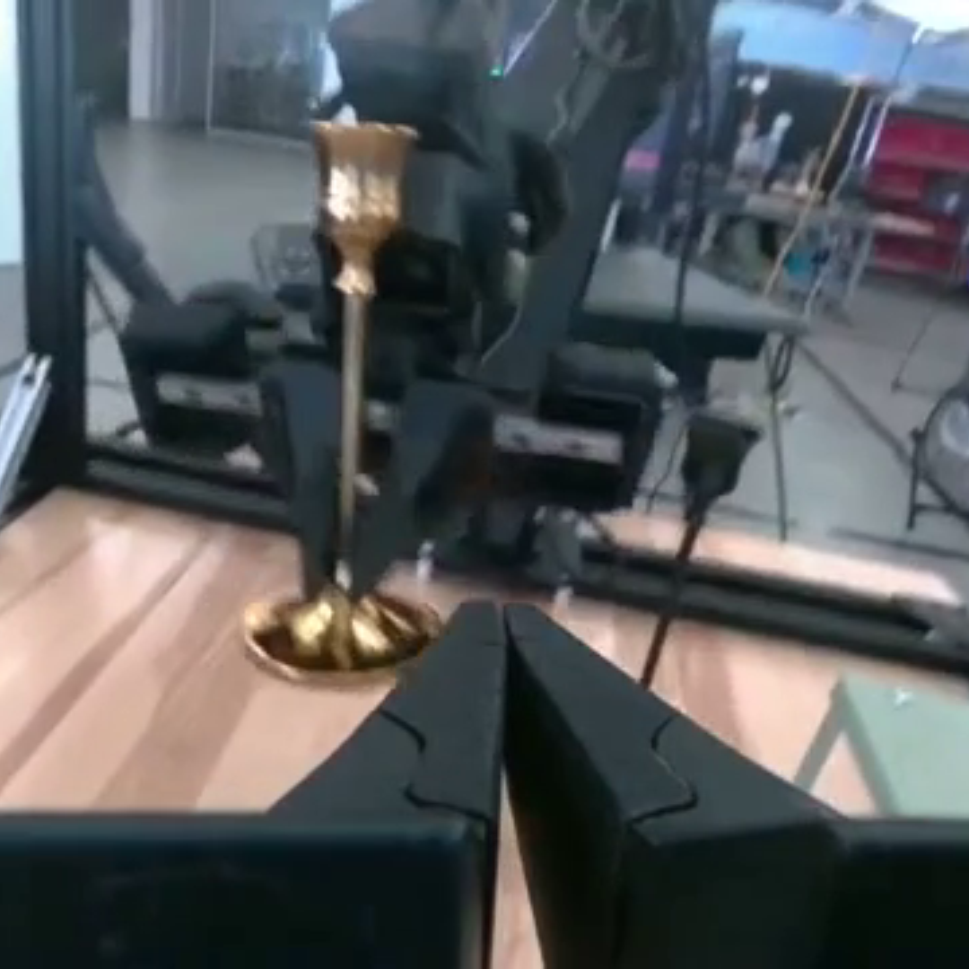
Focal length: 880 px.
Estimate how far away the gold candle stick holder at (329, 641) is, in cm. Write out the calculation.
Real size ≈ 16.0 cm
Opposite edges: (341, 125), (341, 682)
Size in pixels = 682 - 125 = 557 px
Depth = focal length * real size / size in pixels = 880 * 16.0 / 557 = 25.3 cm
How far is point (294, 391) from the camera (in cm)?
28.8
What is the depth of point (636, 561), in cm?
69.8
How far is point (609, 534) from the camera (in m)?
0.740
